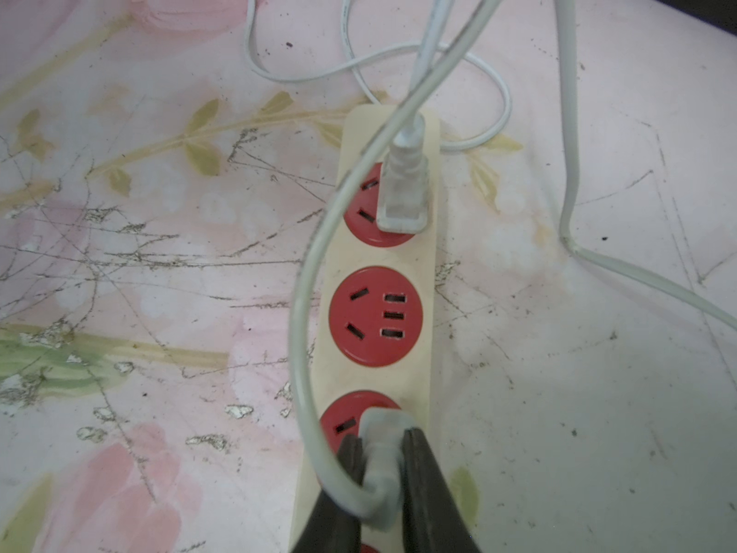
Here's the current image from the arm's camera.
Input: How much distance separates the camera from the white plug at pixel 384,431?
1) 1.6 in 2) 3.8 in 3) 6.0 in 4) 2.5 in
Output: 2
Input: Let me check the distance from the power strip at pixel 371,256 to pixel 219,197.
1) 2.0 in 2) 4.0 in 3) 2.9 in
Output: 2
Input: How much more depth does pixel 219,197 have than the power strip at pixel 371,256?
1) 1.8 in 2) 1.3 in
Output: 1
